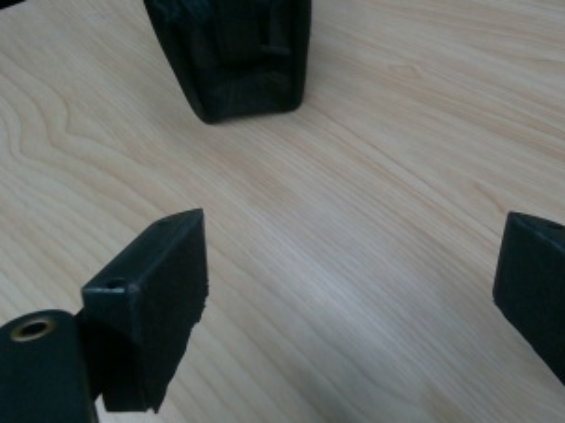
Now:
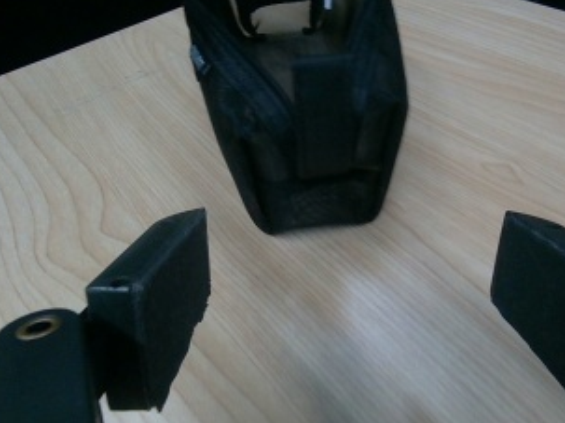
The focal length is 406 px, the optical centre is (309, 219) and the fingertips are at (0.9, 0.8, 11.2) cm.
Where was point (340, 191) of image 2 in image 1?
[262, 80]
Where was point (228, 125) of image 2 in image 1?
[160, 17]
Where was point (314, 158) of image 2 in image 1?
[232, 40]
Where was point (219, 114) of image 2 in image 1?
[153, 10]
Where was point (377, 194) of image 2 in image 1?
[295, 84]
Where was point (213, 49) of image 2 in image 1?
out of view
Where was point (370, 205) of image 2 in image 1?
[290, 93]
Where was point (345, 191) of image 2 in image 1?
[267, 80]
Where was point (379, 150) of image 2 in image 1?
[288, 33]
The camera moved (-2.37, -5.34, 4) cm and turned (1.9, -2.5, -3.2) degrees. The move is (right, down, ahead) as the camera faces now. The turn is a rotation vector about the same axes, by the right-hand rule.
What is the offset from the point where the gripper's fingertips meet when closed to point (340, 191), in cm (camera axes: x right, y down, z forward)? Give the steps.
In image 1: (262, 80)
Lens distortion: small
Without the rotation = (262, 80) rotated by (-1.9, 2.5, 3.2) degrees = (288, 93)
Disparity in y = 93 - 191 = -98 px
Pixels from centre = 93 - 219 = -126 px
Depth = (focal length * move down - pixels from centre * move ahead) / disparity = (406 * (-5.34) - (-126) * 4) / (-98) = (-2168.04 - (-504)) / (-98) = -1664.04 / (-98) = 17.0 cm
Right of the camera = (x - centre x) * depth / focal length = (340 - 309) * 17.0 / 406 = 1.3 cm
Down from the camera = (y - centre y) * depth / focal length = (191 - 219) * 17.0 / 406 = -1.2 cm
Offset = (right, down, depth) - fingertips = (1.3, -1.2, 17.0) - (0.9, 0.8, 11.2) = (0.4, -2.0, 5.8) cm
Is that point where the fingertips would close? no
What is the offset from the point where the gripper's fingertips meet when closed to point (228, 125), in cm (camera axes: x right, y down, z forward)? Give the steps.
In image 1: (160, 17)
Lens distortion: small
Without the rotation = (160, 17) rotated by (-1.9, 2.5, 3.2) degrees = (193, 29)
Disparity in y = 29 - 125 = -96 px
Pixels from centre = 29 - 219 = -190 px
Depth = (focal length * move down - pixels from centre * move ahead) / disparity = (406 * (-5.34) - (-190) * 4) / (-96) = (-2168.04 - (-760)) / (-96) = -1408.04 / (-96) = 14.7 cm
Right of the camera = (x - centre x) * depth / focal length = (228 - 309) * 14.7 / 406 = -2.9 cm
Down from the camera = (y - centre y) * depth / focal length = (125 - 219) * 14.7 / 406 = -3.4 cm
Offset = (right, down, depth) - fingertips = (-2.9, -3.4, 14.7) - (0.9, 0.8, 11.2) = (-3.8, -4.2, 3.5) cm
Is that point where the fingertips would close? no
